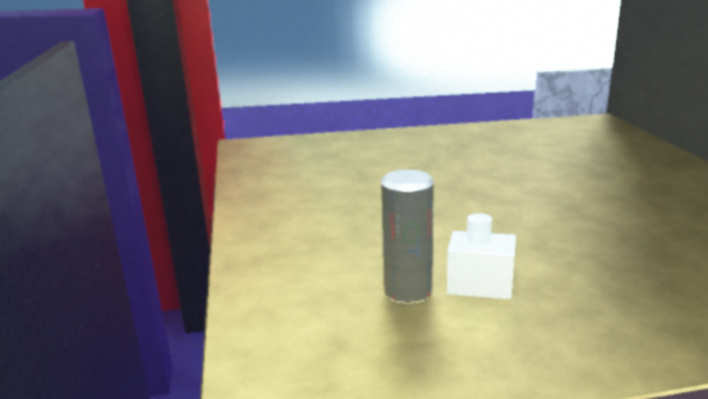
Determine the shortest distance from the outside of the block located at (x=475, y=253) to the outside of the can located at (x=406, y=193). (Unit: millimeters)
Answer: 15
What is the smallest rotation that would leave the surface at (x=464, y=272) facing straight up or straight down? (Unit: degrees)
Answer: 90
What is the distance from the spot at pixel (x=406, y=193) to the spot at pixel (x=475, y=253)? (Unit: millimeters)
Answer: 107
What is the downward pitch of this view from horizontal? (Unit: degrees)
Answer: 21
